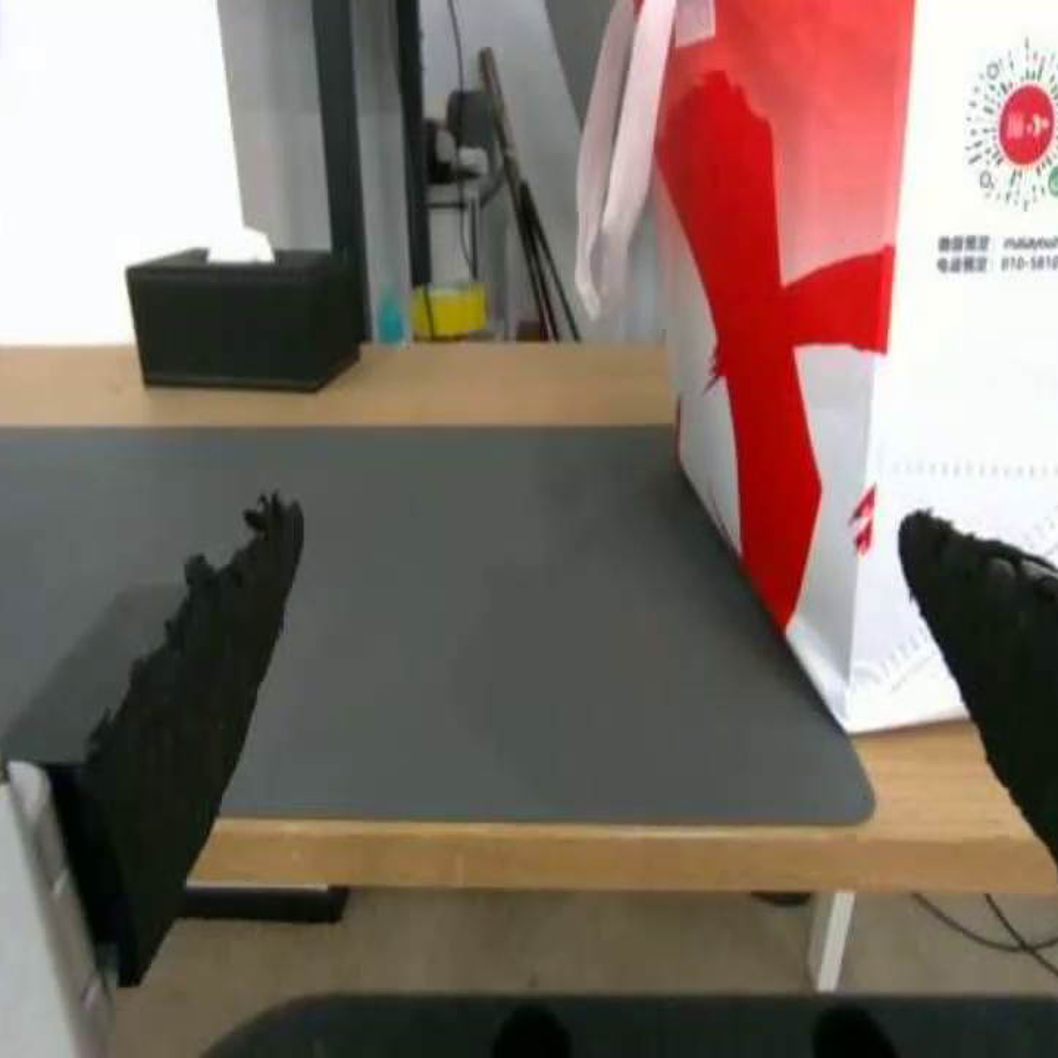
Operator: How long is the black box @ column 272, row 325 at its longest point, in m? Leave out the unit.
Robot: 0.235
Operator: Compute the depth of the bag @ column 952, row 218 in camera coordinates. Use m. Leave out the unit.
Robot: 0.271
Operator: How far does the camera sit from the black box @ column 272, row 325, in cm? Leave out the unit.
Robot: 72.0
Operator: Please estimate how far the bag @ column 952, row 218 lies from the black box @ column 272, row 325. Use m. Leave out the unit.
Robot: 0.627
